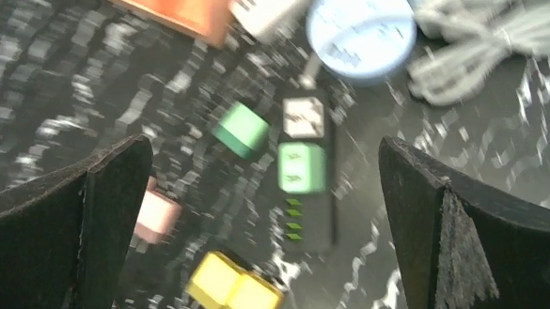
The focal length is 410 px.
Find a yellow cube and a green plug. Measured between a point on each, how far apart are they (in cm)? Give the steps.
Yellow cube: pixel (217, 274), depth ≈ 39.5 cm
Green plug: pixel (240, 131), depth ≈ 43.0 cm
Offset in the image plane ≈ 13.8 cm
Depth offset = 43.0 - 39.5 = 3.5 cm
Total distance = √(offset in the image plane² + depth offset²) = √(13.8² + 3.5²) = 14.2 cm
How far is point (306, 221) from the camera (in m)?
0.38
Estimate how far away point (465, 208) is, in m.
0.08
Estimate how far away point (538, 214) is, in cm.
7.4
